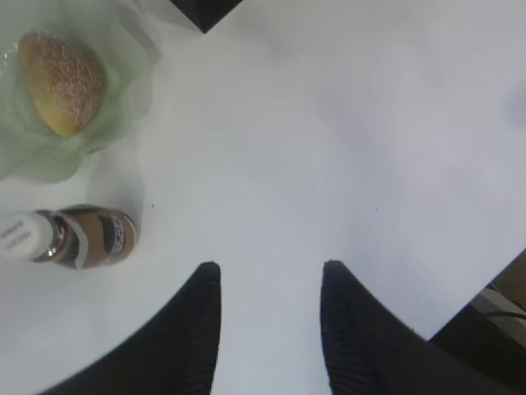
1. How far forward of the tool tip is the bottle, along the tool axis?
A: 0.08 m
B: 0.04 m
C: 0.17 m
C
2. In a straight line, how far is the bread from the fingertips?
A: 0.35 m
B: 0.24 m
A
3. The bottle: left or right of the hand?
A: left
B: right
A
